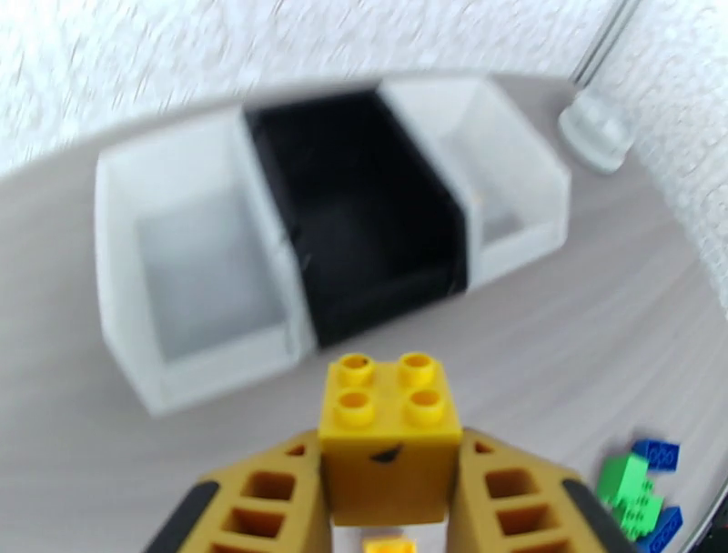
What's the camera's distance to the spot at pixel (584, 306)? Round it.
It's 33 centimetres away.
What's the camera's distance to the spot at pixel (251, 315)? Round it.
It's 27 centimetres away.
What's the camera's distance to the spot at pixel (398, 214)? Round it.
It's 33 centimetres away.
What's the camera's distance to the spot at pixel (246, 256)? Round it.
It's 29 centimetres away.
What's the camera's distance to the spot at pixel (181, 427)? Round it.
It's 22 centimetres away.
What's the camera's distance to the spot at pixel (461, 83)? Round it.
It's 33 centimetres away.
